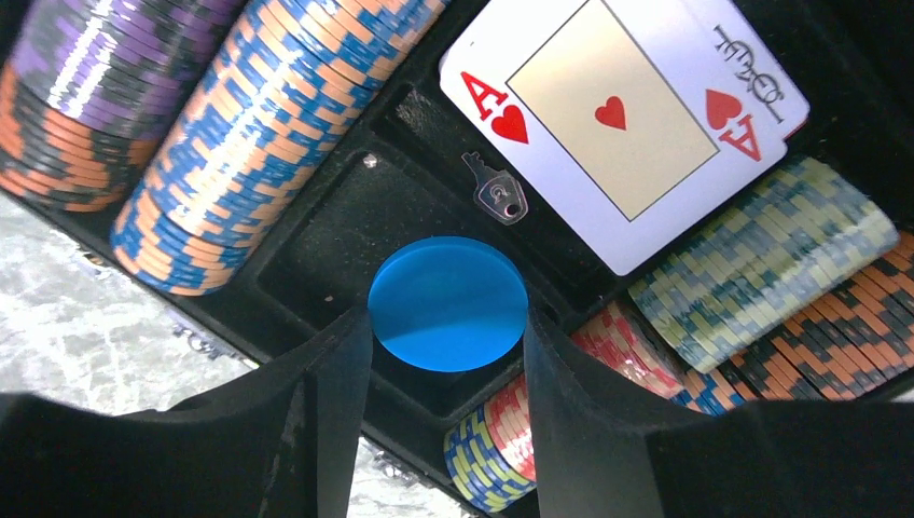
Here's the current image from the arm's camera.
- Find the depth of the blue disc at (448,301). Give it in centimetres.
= 14.4
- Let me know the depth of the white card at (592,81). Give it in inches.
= 5.3
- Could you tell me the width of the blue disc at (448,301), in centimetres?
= 5.0
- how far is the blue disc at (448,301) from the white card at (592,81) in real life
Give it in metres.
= 0.077
